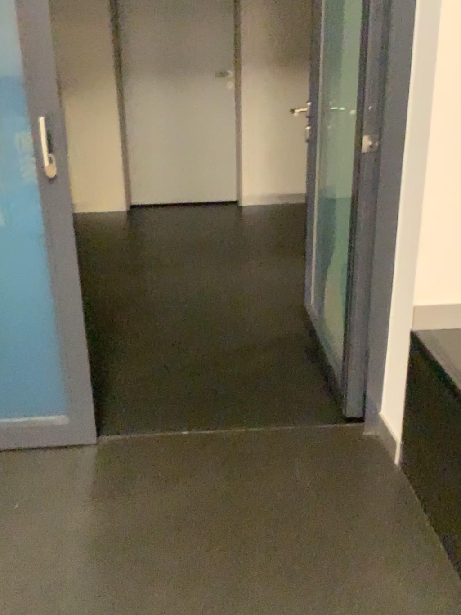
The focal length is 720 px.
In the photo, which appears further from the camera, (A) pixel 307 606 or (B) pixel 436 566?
(B) pixel 436 566

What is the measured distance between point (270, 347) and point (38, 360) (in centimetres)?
124

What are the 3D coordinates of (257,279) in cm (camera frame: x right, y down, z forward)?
(16, -16, 427)

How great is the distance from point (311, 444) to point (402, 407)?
401 millimetres

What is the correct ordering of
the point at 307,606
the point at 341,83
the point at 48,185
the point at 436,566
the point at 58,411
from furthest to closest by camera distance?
the point at 341,83 → the point at 58,411 → the point at 48,185 → the point at 436,566 → the point at 307,606

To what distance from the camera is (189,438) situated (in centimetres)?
258

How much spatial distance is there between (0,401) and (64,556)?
0.81m

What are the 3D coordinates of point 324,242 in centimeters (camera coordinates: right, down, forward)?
(41, -29, 320)

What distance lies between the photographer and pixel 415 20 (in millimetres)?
1924

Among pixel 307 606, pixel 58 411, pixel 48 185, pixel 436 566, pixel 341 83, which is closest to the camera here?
pixel 307 606

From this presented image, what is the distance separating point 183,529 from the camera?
6.91ft

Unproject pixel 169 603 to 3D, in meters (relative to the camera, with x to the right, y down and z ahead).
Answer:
(-0.16, 0.76, 1.84)

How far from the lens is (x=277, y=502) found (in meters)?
2.22

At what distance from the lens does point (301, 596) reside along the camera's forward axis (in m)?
1.85

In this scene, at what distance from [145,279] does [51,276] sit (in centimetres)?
198

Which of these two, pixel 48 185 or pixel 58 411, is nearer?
pixel 48 185

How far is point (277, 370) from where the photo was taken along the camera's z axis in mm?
3106

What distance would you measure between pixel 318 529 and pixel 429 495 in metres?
0.34

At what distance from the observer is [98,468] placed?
94.0 inches

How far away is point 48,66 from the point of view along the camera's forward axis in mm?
2044

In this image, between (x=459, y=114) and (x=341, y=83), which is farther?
(x=341, y=83)

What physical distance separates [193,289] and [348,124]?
147 cm

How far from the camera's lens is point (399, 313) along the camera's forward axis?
86.9 inches
